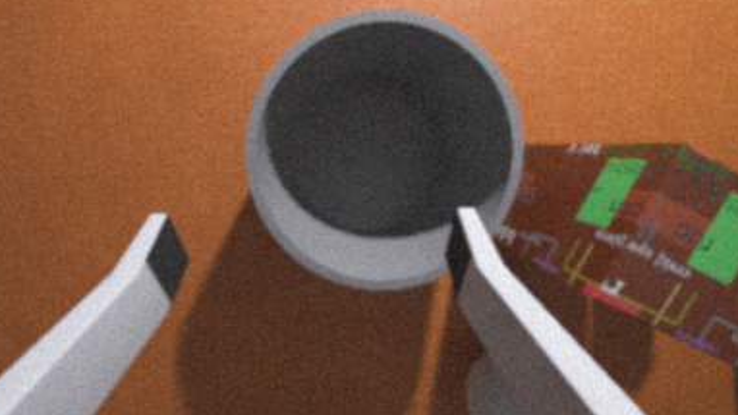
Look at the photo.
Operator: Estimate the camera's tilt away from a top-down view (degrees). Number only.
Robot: 11
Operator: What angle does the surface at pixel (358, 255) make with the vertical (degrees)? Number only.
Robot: 5
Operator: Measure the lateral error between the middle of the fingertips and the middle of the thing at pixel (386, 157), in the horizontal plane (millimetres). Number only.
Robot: 37
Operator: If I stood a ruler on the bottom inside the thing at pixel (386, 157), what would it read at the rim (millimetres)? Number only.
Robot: 79
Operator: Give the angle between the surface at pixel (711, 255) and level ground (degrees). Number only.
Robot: 0
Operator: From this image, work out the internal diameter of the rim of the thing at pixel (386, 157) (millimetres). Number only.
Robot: 122
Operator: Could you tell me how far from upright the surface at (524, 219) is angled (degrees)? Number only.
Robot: 0
